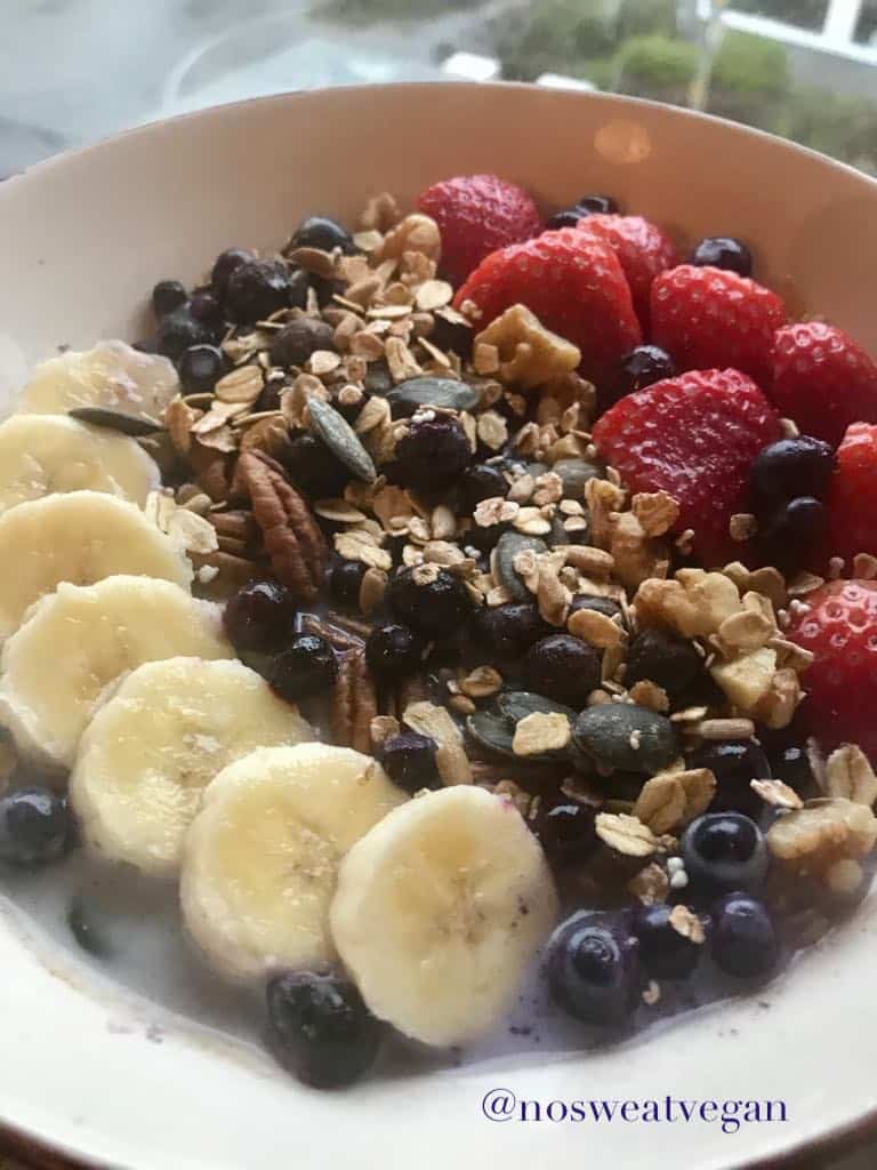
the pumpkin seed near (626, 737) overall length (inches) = 0.5
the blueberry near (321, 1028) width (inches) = 0.6
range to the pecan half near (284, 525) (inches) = 10.3
